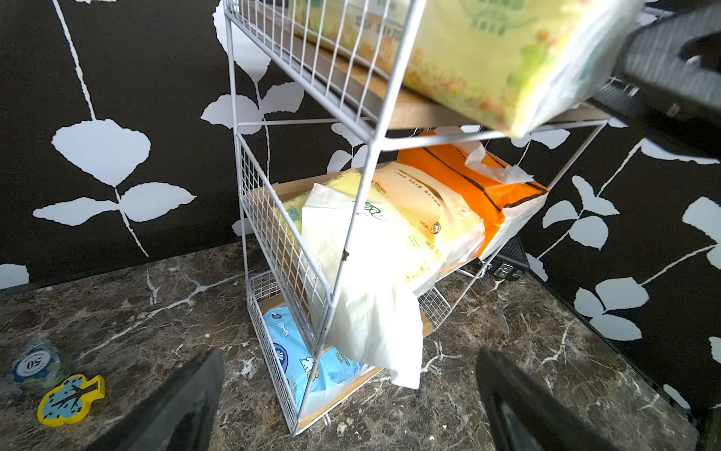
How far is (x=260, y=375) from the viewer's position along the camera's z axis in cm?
38.4

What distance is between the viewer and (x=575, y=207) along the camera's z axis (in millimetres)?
657

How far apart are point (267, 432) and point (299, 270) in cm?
28.5

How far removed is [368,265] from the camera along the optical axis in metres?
0.169

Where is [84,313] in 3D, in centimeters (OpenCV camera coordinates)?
(-41.3, 13.6, 38.6)

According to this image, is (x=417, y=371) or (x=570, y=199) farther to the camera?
(x=570, y=199)

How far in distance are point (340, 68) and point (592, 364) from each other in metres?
0.751

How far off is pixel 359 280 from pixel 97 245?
522mm

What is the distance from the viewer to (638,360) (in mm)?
602

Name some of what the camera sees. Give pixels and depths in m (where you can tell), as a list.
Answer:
- cream pack [429, 206]: 0.239 m
- white-wrapped pack [362, 312]: 0.156 m
- poker chip [31, 366]
- orange pack [468, 175]: 0.278 m

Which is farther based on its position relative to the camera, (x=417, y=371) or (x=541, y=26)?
(x=417, y=371)

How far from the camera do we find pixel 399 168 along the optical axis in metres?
0.285

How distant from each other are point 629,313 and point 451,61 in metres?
0.851

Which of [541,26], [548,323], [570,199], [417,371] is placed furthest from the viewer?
[570,199]

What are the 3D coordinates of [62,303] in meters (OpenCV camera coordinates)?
(-0.449, 0.122, 0.388)

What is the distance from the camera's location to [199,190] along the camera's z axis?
1.530 feet

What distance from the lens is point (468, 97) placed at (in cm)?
8.9

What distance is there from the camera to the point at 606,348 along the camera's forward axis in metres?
0.571
